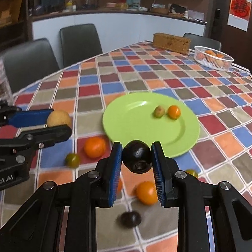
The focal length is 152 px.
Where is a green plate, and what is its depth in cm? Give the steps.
Position in the image: (134, 124)
Opposite edges: (104, 111), (199, 133)
Apparent size = sqrt((199 - 104)^2 + (133 - 111)^2) = 98 px
Physical size ≈ 21.9 cm
Distance = focal length * physical size / apparent size = 152 * 21.9 / 98 = 34.0 cm
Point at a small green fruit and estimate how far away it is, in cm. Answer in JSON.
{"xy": [72, 159], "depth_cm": 22.6}
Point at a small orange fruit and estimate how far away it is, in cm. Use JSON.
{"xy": [174, 111], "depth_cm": 35.2}
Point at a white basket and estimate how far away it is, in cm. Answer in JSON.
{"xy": [213, 58], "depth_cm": 74.0}
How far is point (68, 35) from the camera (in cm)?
96.6
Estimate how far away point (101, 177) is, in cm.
7.9
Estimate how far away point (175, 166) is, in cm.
9.0
